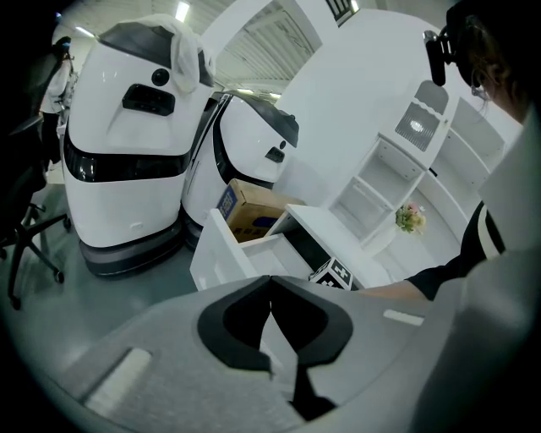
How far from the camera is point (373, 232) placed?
0.54 meters

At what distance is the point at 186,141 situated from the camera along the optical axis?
0.44 meters

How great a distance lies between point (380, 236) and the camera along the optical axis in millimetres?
524

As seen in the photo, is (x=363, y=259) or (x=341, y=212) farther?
(x=341, y=212)

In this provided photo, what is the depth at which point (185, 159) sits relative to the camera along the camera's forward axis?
49.8 cm

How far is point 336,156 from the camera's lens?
2.783 feet

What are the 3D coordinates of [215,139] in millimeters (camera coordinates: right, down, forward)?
(-299, -412, 608)

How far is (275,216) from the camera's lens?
1.976ft

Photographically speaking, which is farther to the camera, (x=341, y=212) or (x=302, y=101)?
(x=302, y=101)

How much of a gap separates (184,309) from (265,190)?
59.9 centimetres

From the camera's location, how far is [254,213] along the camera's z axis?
514 mm

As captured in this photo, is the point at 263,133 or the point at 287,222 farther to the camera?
the point at 263,133

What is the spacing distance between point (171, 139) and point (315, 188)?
3.101ft

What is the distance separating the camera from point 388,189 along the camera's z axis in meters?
0.63

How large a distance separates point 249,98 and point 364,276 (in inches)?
36.02

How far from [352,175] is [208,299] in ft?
2.48

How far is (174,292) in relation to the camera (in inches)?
23.01

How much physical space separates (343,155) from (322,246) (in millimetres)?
815

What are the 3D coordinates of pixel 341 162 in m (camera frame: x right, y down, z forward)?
(0.518, -0.386, 0.832)

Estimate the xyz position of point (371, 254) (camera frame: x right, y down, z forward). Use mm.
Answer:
(526, 204, 549)

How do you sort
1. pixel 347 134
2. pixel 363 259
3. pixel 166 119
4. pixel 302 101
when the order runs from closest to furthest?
pixel 166 119 → pixel 363 259 → pixel 347 134 → pixel 302 101

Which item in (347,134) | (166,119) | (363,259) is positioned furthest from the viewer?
(347,134)

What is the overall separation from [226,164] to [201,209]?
0.32 m
